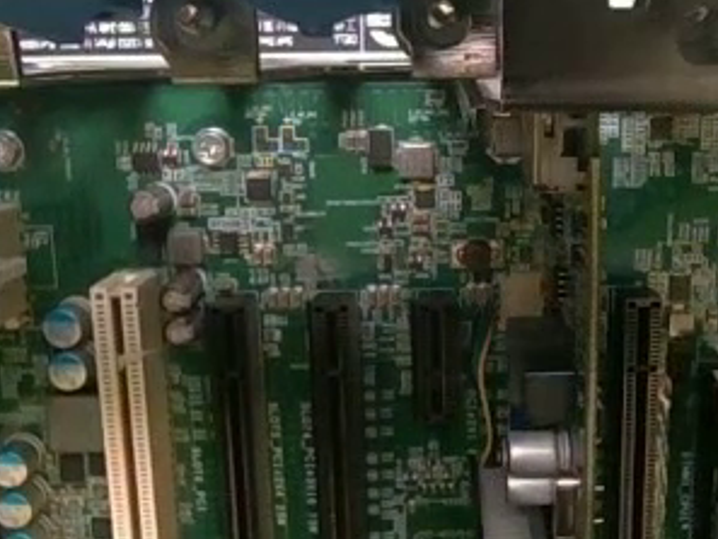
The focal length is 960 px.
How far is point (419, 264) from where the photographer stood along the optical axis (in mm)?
193

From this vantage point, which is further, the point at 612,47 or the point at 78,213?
the point at 78,213

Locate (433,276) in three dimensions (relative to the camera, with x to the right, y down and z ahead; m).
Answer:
(0.015, 0.001, 0.194)

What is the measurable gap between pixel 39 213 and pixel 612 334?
0.387 ft

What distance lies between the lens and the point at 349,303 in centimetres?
19.3

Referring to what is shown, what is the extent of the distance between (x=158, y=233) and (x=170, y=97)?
27mm

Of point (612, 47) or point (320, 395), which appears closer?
point (612, 47)

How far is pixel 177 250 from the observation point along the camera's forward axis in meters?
0.195

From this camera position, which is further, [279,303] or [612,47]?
[279,303]

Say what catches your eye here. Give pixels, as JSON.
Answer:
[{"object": "gpu", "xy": [581, 375]}]

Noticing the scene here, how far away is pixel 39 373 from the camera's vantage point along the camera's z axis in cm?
20.4

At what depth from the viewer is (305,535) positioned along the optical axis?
0.208m

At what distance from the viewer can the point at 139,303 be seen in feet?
0.611

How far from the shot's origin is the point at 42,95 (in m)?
0.193

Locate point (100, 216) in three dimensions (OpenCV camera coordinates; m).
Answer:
(-0.052, -0.011, 0.197)

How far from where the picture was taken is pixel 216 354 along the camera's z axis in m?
0.195

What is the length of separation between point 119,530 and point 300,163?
83 millimetres

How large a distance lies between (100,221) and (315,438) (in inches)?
2.46
